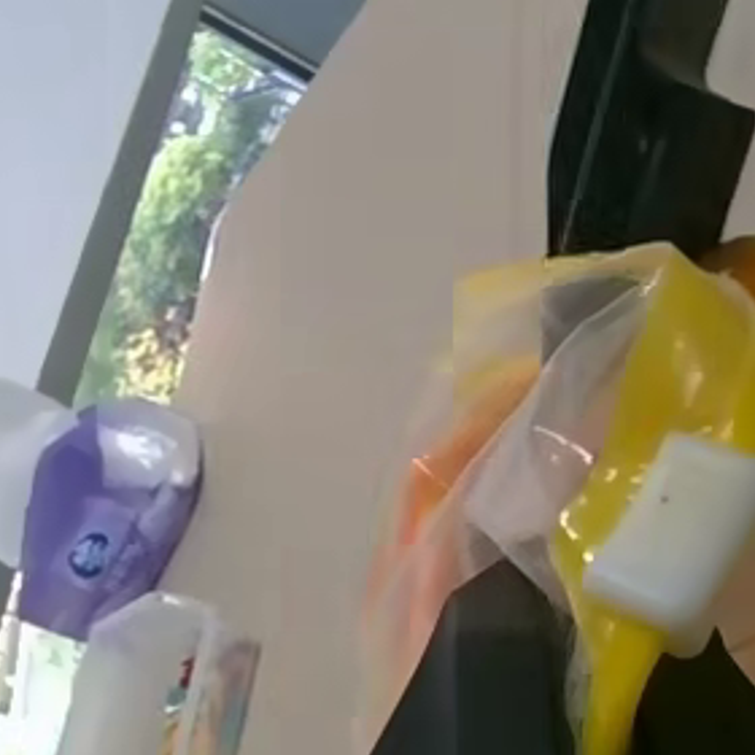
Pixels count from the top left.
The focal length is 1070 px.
- camera range to the white slider: 7 cm
